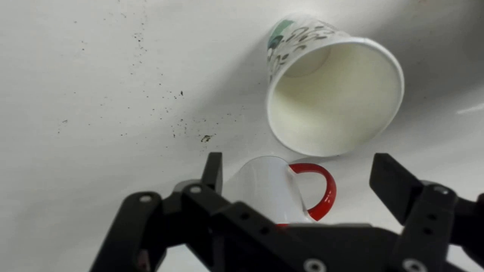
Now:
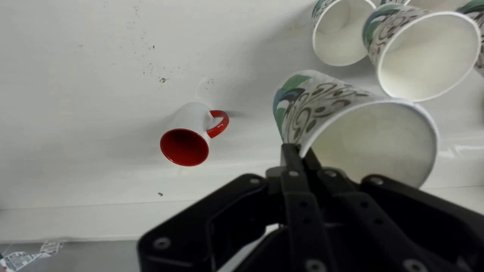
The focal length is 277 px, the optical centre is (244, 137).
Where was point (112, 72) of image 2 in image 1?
[124, 146]
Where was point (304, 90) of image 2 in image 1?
moved
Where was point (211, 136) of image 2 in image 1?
[317, 219]
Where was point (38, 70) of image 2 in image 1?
[14, 171]
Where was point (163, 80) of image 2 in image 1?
[207, 138]
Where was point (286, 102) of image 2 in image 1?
moved
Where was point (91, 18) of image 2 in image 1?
[67, 74]
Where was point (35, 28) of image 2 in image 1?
out of view
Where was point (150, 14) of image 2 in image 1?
[165, 40]
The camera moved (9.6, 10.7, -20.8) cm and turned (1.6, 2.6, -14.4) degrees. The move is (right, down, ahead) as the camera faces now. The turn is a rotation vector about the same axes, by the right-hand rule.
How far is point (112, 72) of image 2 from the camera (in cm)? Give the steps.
Same point in image 1: (124, 146)
Lens distortion: small
With the camera's turn undone = (124, 146) rotated by (-1.6, -2.6, 14.4) degrees = (110, 122)
Parallax in y = 122 - 72 = 50 px
Pixels from centre = 122 - 137 = -15 px
Depth = (focal length · move down - pixels from centre · move ahead) / parallax = (277 · 10.7 - (-15) · (-20.8)) / 50 = (2963.9 - 312) / 50 = 2651.9 / 50 = 53.0 cm
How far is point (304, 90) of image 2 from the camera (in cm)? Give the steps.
Same point in image 1: it moved, so can't triangulate
Depth by eye ≈ 19.5 cm
